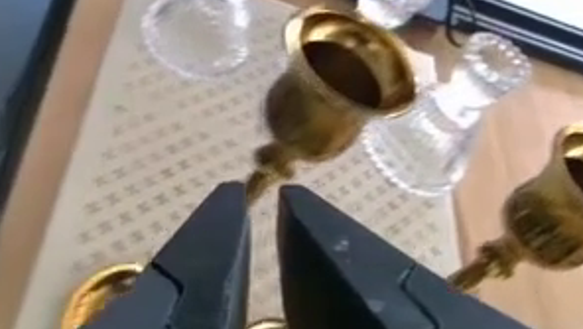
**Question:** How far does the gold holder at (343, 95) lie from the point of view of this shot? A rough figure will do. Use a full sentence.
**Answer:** As far as I can tell, the gold holder at (343, 95) is 15 centimetres from the camera.

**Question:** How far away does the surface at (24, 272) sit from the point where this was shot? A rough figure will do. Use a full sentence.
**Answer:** Relative to the camera, the surface at (24, 272) sits at a depth of 43 centimetres.

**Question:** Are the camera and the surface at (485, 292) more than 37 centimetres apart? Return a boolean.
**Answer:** true

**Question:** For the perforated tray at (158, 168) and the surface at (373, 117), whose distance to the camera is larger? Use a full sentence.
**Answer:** Of the perforated tray at (158, 168) and the surface at (373, 117), the more remote from the camera is the perforated tray at (158, 168).

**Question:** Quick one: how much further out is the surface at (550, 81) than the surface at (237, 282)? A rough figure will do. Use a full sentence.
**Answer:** The extra depth of the surface at (550, 81) over the surface at (237, 282) is 76 centimetres.

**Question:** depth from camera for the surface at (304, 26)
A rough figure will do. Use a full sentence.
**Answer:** Looking through the camera, the surface at (304, 26) is about 15 centimetres away.

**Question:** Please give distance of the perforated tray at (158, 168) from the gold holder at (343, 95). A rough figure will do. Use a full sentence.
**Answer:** The estimated distance from the gold holder at (343, 95) to the perforated tray at (158, 168) is 21 centimetres.

